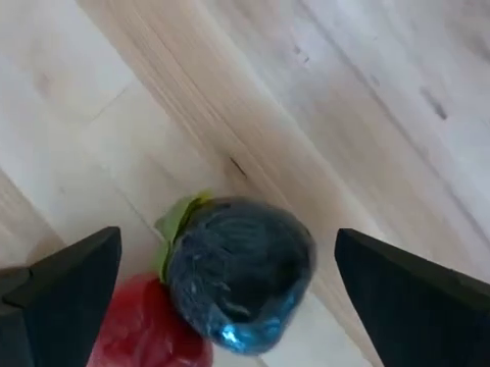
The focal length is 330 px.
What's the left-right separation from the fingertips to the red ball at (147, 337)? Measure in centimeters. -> left 3.1 cm
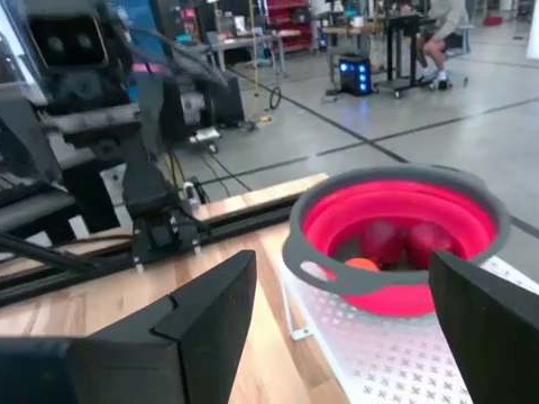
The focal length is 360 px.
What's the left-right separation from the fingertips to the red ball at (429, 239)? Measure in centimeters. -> right 11.4 cm
